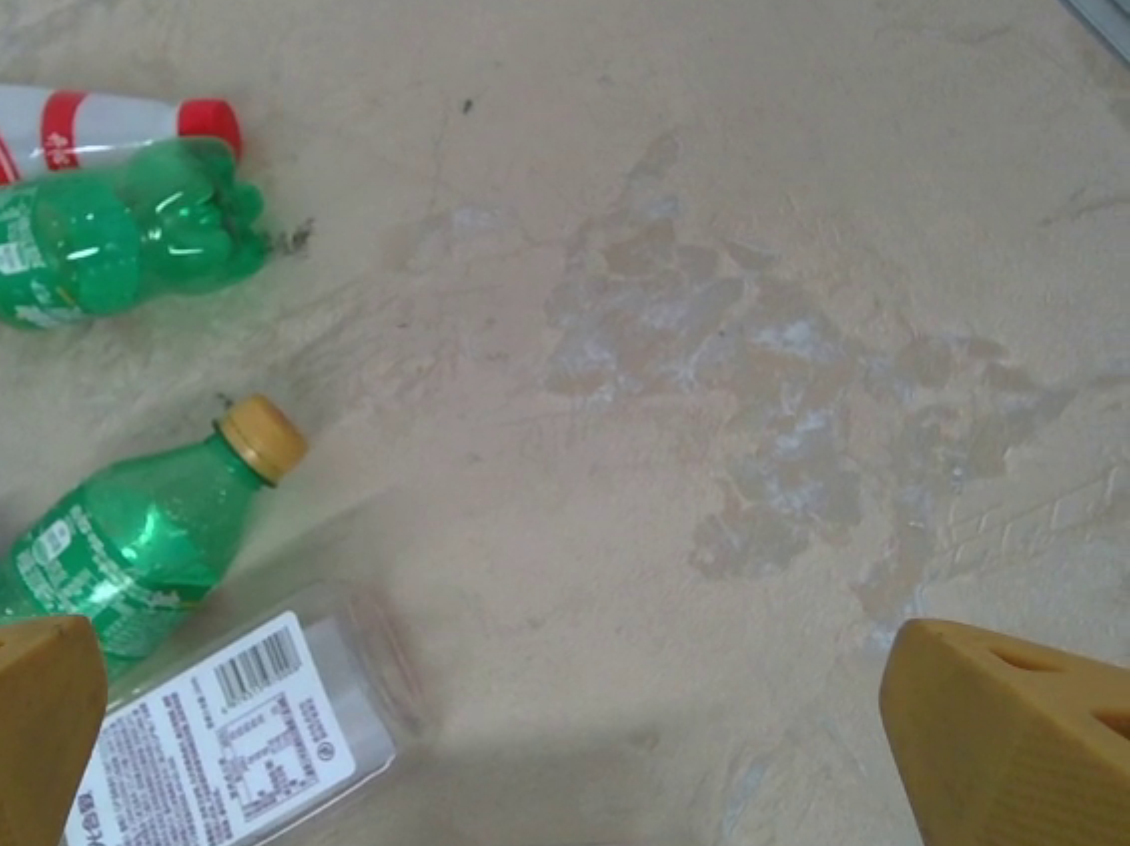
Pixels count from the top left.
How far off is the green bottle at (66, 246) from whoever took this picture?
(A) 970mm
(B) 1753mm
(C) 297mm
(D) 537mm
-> (C) 297mm
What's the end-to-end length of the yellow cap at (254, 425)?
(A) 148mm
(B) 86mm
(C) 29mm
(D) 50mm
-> (C) 29mm
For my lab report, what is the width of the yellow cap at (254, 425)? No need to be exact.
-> 20mm
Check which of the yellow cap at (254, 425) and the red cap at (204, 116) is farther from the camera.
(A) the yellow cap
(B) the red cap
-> (B) the red cap
